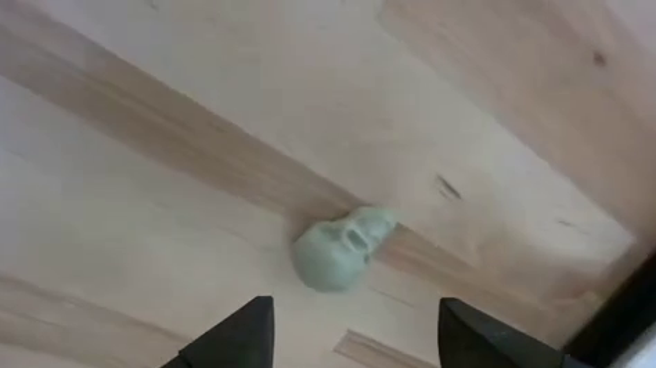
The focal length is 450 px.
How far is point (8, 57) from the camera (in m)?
0.109
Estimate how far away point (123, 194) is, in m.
0.130
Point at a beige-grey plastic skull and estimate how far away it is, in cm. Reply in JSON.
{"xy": [336, 244], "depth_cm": 14.4}
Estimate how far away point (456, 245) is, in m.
0.160
